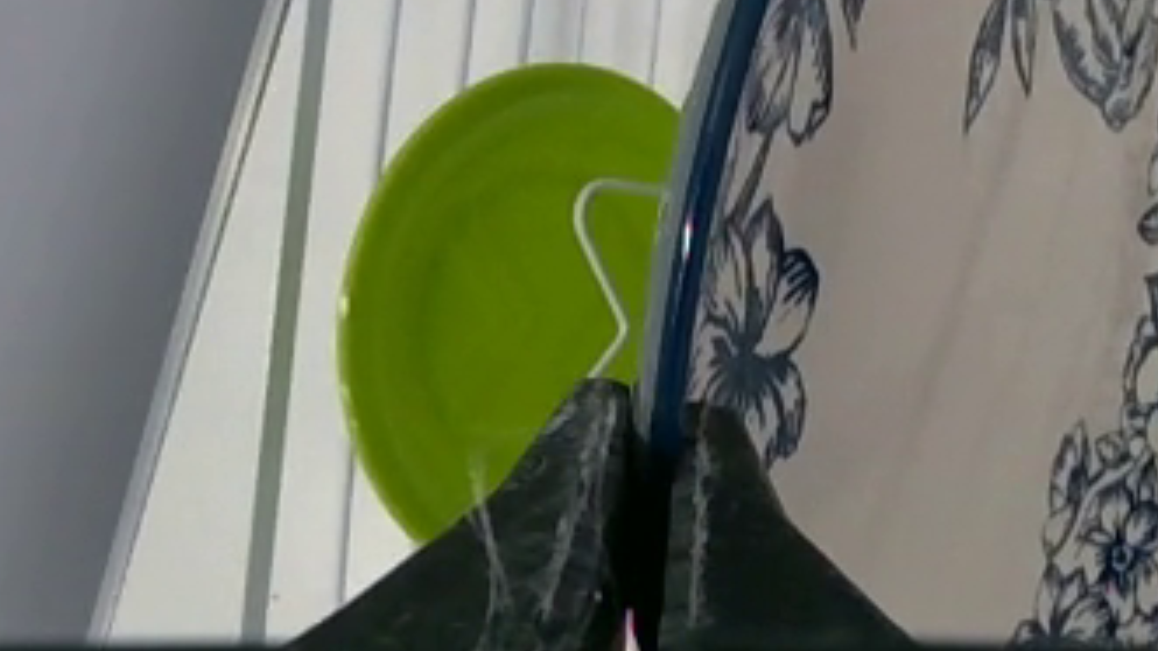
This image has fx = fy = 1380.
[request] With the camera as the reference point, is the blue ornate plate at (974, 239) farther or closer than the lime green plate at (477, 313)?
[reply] closer
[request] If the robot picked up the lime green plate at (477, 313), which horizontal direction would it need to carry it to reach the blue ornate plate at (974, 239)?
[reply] right
